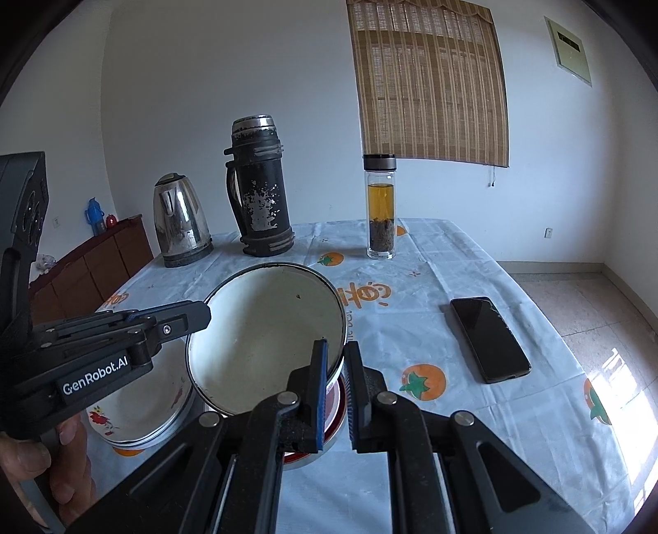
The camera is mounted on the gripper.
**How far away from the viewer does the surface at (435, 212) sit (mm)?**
1769 mm

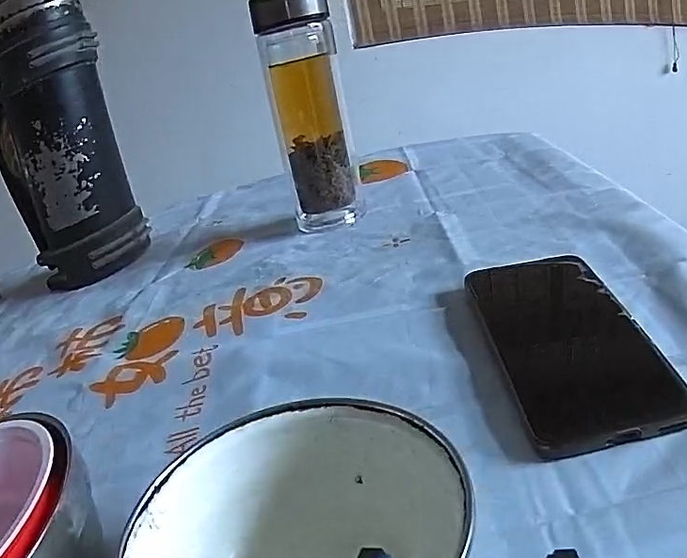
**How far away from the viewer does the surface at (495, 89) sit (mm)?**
1755 mm

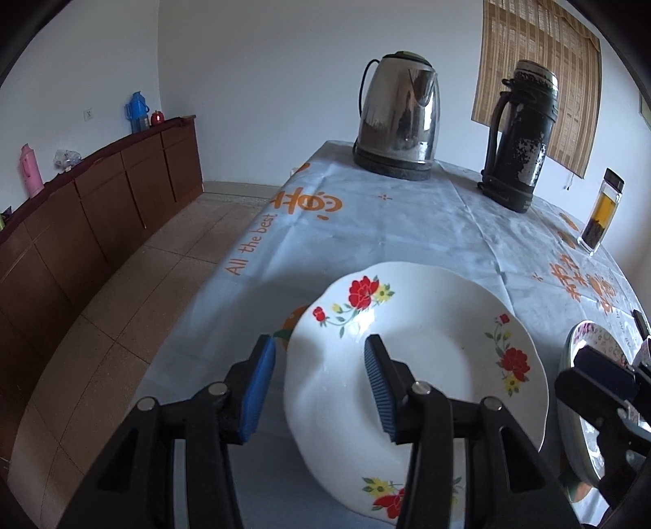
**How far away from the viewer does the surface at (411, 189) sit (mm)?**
372 mm

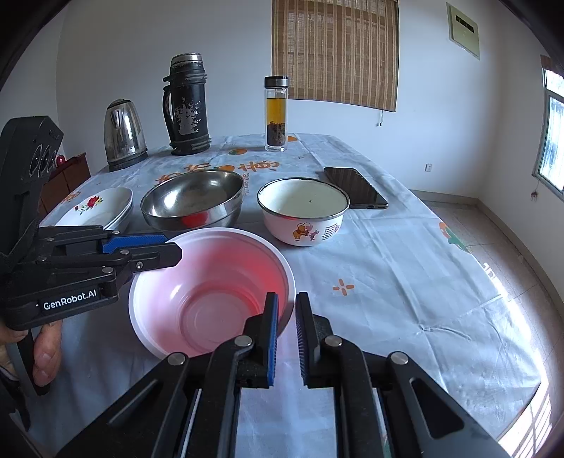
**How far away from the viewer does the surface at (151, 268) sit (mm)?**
132 mm

